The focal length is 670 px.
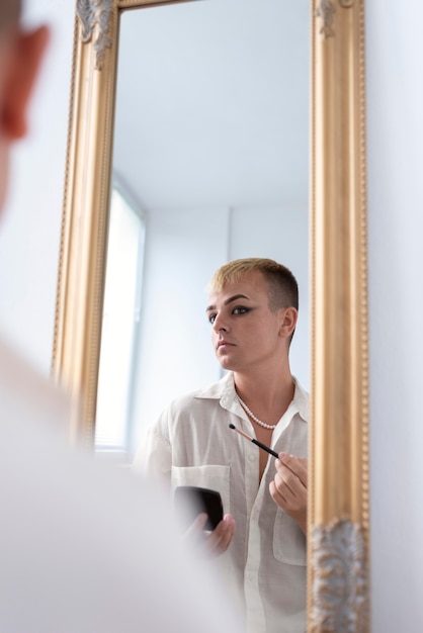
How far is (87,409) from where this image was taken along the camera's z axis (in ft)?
4.20

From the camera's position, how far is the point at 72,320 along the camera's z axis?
4.41 ft

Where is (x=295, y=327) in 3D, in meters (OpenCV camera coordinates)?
(0.15, 0.02, 1.17)

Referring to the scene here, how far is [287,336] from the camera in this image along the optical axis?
1.17 meters

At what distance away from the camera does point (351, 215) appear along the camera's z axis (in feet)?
3.82

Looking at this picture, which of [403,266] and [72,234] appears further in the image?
[72,234]

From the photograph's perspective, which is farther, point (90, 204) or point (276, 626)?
point (90, 204)

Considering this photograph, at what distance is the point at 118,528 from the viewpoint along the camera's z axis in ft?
0.81

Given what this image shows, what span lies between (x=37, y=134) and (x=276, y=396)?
2.61ft

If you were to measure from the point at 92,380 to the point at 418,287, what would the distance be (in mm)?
627

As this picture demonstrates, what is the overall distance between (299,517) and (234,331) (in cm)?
34

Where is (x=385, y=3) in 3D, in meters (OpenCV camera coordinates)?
(0.32, -0.58, 1.24)

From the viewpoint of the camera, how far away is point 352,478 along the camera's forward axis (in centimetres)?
109

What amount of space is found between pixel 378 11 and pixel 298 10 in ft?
0.49

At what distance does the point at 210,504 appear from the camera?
118 centimetres

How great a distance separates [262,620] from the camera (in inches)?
43.8

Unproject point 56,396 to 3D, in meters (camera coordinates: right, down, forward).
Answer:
(-0.06, 0.03, 0.25)

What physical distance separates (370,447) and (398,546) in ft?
0.53

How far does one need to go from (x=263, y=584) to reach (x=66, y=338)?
23.4 inches

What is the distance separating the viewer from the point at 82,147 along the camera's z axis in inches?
55.2
